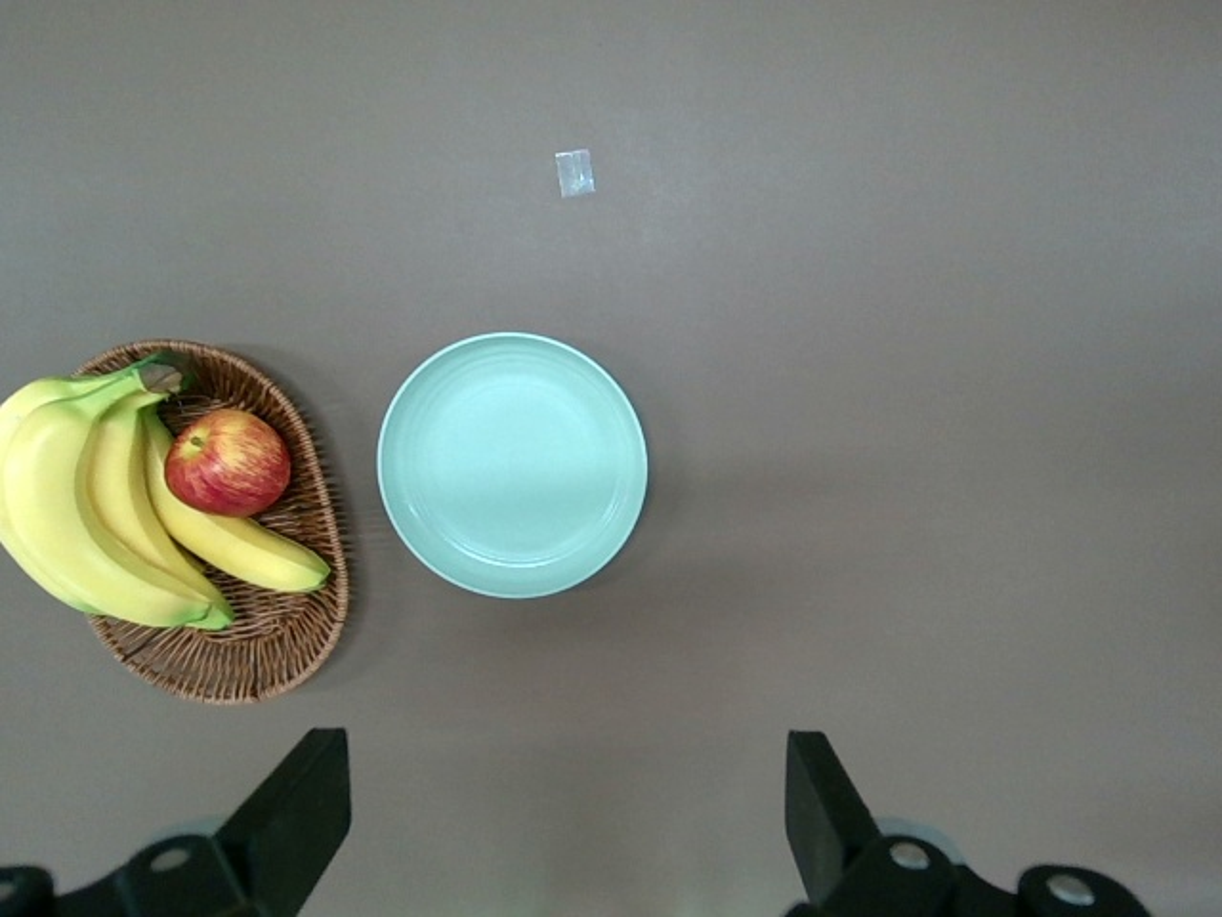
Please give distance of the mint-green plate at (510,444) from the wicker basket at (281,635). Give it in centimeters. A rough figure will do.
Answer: 24 centimeters
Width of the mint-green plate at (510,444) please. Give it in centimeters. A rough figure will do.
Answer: 20 centimeters
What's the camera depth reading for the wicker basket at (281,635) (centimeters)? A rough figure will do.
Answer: 58 centimeters
